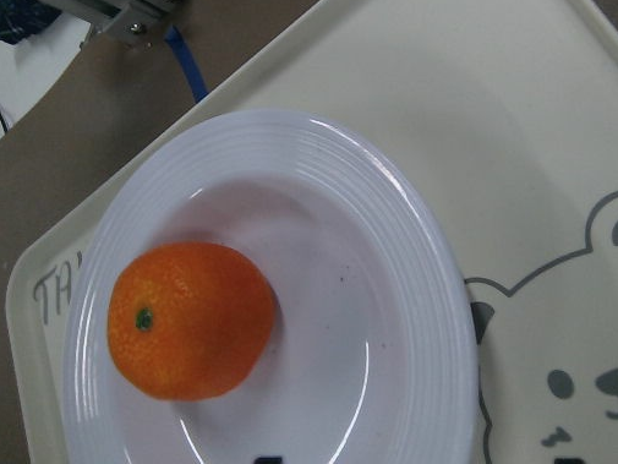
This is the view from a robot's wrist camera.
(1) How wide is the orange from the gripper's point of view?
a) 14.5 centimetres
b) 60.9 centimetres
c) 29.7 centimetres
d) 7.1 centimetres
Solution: d)
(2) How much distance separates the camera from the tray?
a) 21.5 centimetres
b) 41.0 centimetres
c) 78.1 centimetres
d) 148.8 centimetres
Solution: a)
